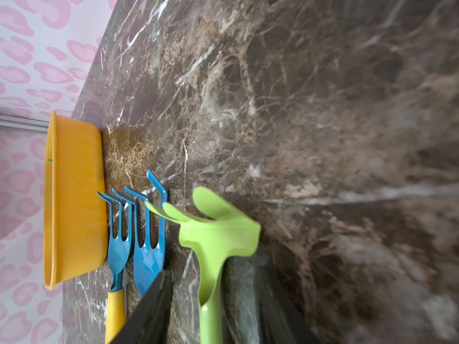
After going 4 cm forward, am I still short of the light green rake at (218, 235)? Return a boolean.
false
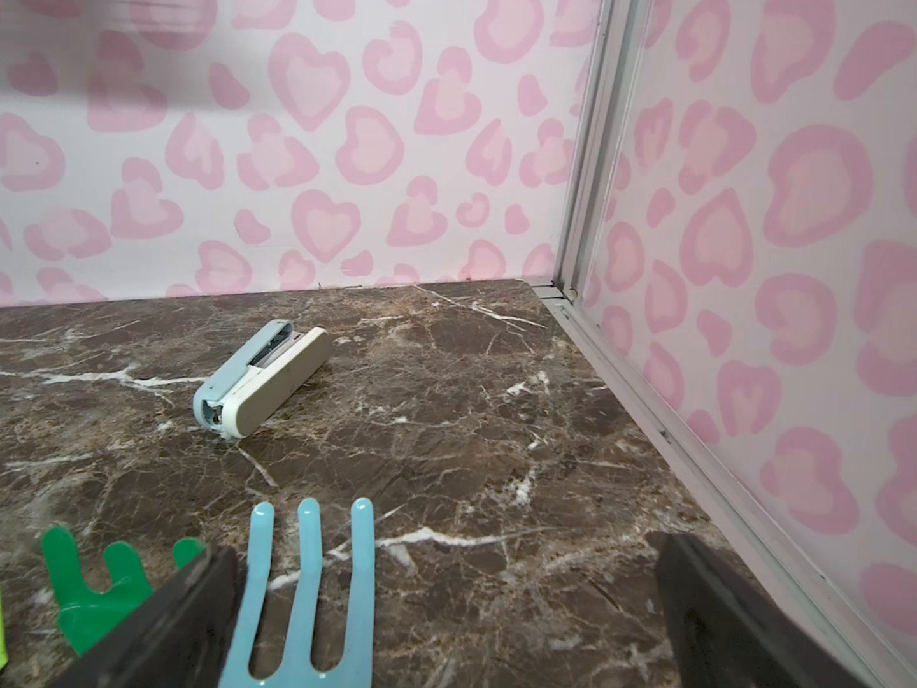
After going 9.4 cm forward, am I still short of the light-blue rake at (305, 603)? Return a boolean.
false
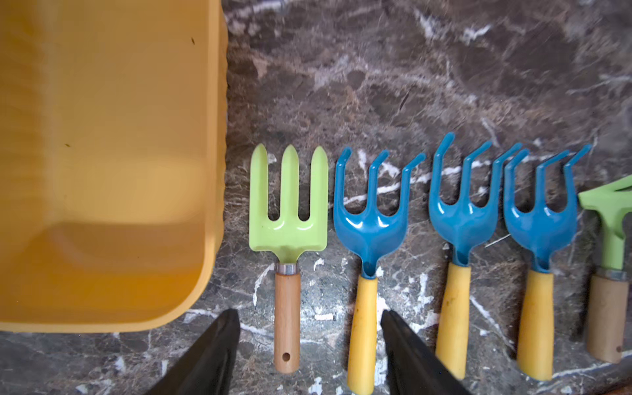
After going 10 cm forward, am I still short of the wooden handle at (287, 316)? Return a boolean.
false
